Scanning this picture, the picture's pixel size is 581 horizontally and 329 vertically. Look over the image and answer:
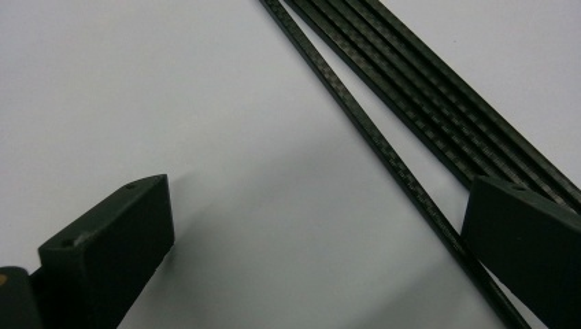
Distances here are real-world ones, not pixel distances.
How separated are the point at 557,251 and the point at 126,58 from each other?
6.23 inches

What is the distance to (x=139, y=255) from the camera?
7.0 centimetres

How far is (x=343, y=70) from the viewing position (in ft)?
0.407

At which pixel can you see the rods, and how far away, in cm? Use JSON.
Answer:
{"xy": [439, 117], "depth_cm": 11.1}

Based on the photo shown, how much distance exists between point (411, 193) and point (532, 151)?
0.156 feet

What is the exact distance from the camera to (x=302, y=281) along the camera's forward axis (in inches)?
3.78

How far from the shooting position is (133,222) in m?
0.069

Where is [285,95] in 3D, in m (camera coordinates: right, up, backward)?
(-0.002, 0.028, -0.121)

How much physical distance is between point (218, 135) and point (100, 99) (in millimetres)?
54

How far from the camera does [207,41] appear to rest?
0.132m

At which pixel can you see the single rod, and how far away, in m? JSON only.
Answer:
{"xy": [384, 155], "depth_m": 0.109}

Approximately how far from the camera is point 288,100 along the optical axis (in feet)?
0.393

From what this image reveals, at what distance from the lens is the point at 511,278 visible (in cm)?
7.2

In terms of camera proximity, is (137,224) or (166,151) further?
(166,151)

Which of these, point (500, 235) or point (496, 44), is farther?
point (496, 44)

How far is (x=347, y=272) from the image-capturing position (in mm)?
97

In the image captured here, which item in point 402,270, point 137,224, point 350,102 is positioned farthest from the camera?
point 350,102

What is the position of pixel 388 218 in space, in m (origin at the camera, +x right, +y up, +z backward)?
(0.034, -0.018, -0.102)

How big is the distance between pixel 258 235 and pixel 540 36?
0.474ft
